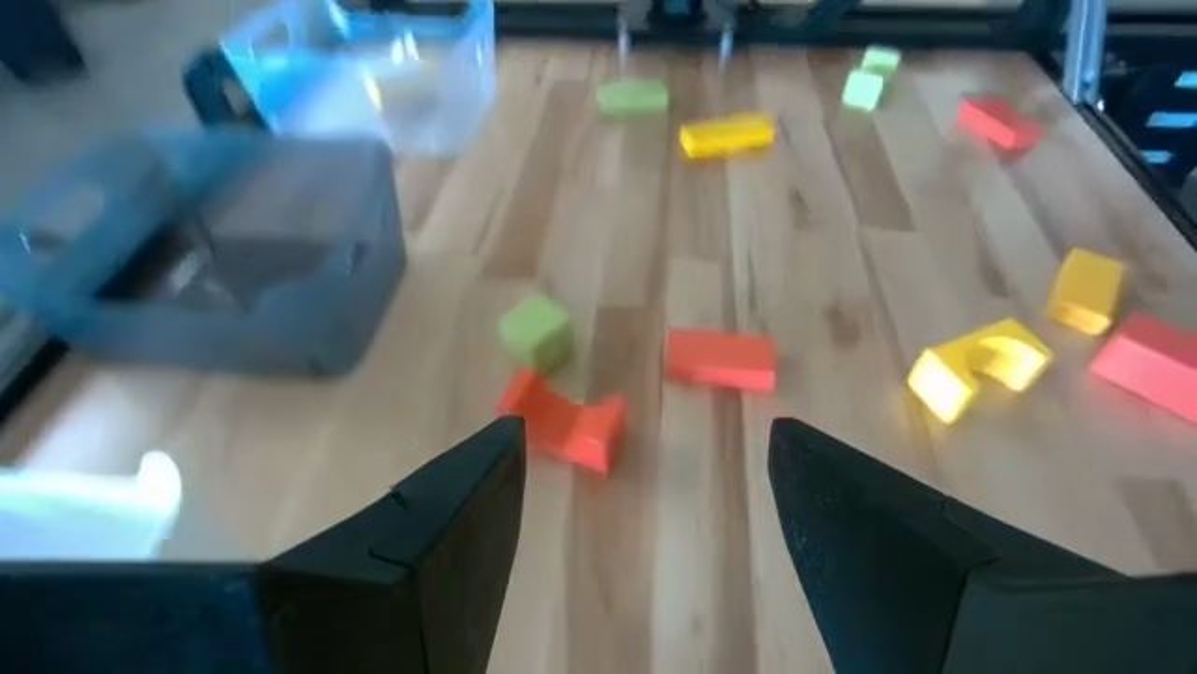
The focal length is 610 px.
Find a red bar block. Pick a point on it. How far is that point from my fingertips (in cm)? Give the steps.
Where the fingertips would meet: pixel (659, 448), depth ~ 11.0 cm
Red bar block: pixel (721, 358), depth ~ 33.9 cm
Forward = object depth - fingertip depth = 33.9 - 11.0 = 22.9 cm
Right of the fingertips ~ 5.6 cm
Down from the fingertips ~ -1.0 cm
Total distance = sqrt(forward**2 + right**2 + down**2) = sqrt(22.9**2 + 5.6**2 + (-1.0)**2) = 23.6 cm
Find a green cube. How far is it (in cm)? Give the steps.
Location: (533, 326)
Opposite edges: (515, 308), (566, 360)
Span in the image = sqrt((566 - 515)**2 + (360 - 308)**2) = 73 px
Physical span ~ 4.2 cm
Distance from the camera = focal length * physical span / span in the image = 610 * 4.2 / 73 = 35.1 cm
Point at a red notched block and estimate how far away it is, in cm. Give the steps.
Location: (571, 429)
Opposite edges: (499, 401), (617, 437)
Span in the image = sqrt((617 - 499)**2 + (437 - 401)**2) = 123 px
Physical span ~ 6.3 cm
Distance from the camera = focal length * physical span / span in the image = 610 * 6.3 / 123 = 31.2 cm
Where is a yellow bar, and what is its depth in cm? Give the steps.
Location: (734, 133)
Opposite edges: (680, 144), (774, 126)
Span in the image = sqrt((774 - 680)**2 + (144 - 126)**2) = 96 px
Physical span ~ 8.2 cm
Distance from the camera = focal length * physical span / span in the image = 610 * 8.2 / 96 = 52.1 cm
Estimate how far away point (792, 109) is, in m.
0.545
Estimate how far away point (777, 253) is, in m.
0.418
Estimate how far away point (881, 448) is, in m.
0.316
